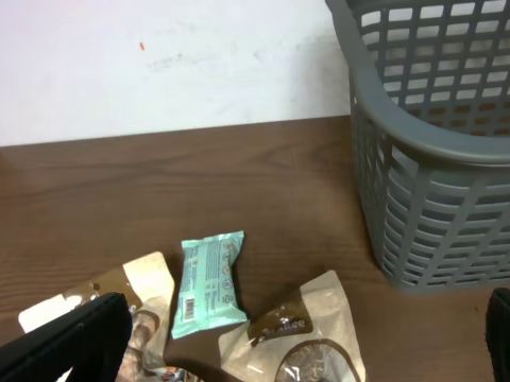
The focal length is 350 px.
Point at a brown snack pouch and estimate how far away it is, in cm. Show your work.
Pixel: (295, 345)
Endpoints: (221, 357), (353, 324)
Size in pixels = √((353 - 221)² + (357 - 324)²) = 136 px
Actual size ≈ 14.6 cm
Distance = focal length × actual size / size in pixels = 350 × 14.6 / 136 = 37.6 cm
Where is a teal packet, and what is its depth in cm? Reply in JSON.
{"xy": [208, 311], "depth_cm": 39.0}
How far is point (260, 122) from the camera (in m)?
0.66
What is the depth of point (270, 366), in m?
0.33
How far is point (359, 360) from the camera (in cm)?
33.5
